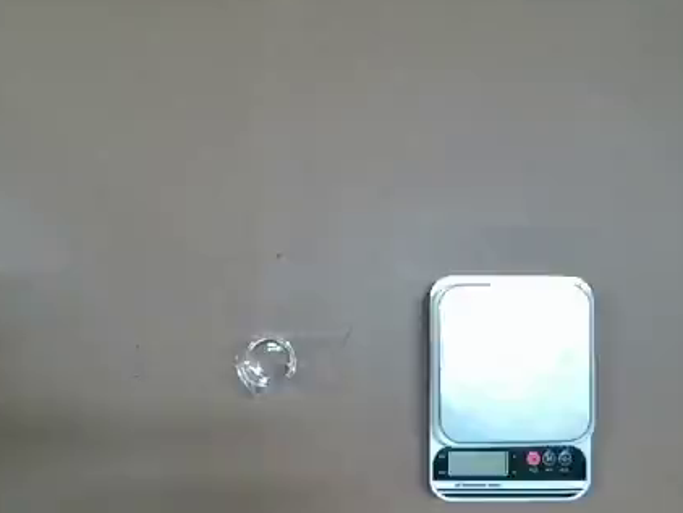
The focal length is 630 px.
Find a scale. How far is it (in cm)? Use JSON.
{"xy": [509, 337], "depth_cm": 55.1}
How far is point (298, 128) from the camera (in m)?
0.573
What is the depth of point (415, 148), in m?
0.575
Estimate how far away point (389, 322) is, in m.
0.579
